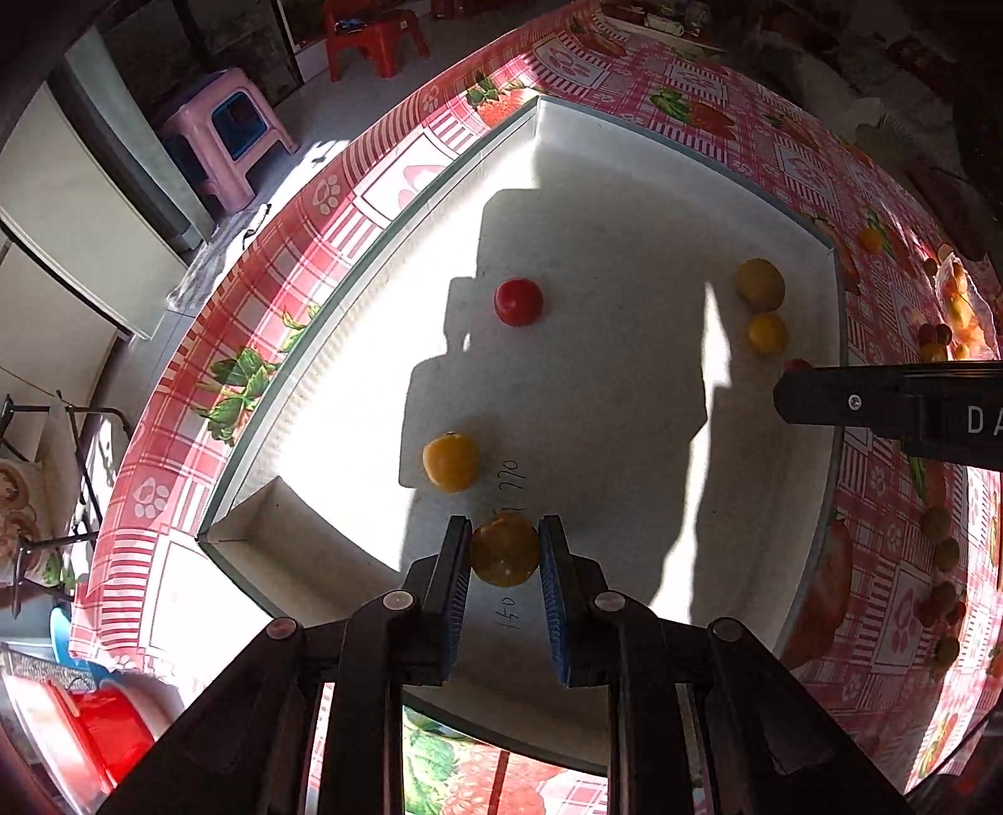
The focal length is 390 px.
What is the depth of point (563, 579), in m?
0.087
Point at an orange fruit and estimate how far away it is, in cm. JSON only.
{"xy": [505, 549], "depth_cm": 11.1}
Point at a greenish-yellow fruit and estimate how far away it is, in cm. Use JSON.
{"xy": [760, 284], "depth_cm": 15.4}
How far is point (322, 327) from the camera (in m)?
0.128
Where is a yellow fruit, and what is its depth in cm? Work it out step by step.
Pixel: (450, 462)
Edges: (440, 436), (467, 489)
Size in pixels = √((467 − 440)² + (489 − 436)²) = 59 px
Actual size ≈ 2.0 cm
Depth = focal length × actual size / size in pixels = 390 × 2.0 / 59 = 13.2 cm
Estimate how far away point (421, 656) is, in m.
0.066
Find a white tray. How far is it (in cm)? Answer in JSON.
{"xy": [627, 145], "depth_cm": 18.1}
